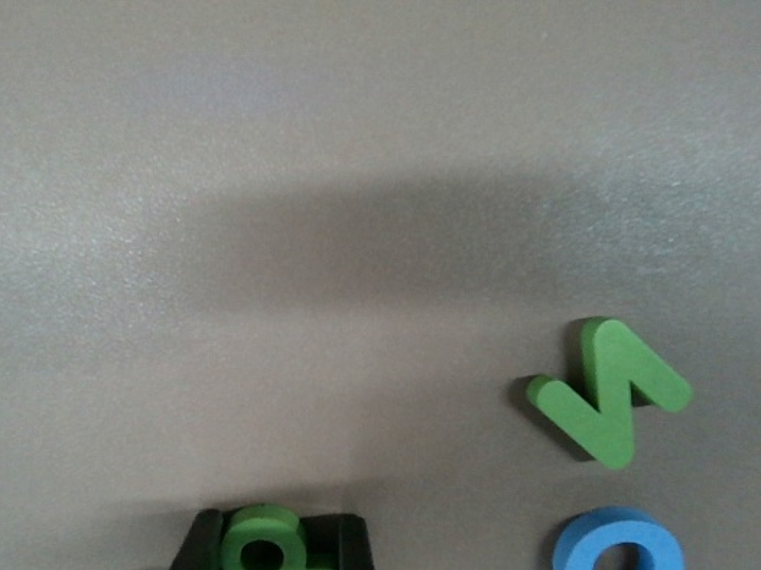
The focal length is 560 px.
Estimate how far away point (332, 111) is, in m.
0.137
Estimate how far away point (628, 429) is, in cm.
14.3
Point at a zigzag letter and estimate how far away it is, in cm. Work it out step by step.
Position in the image: (620, 364)
Edge pixels: (569, 435), (650, 347)
Apparent size = √((650 − 569)² + (435 − 347)²) = 120 px
Actual size ≈ 3.0 cm
Depth = focal length × actual size / apparent size = 560 × 3.0 / 120 = 14.0 cm
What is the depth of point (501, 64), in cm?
13.5
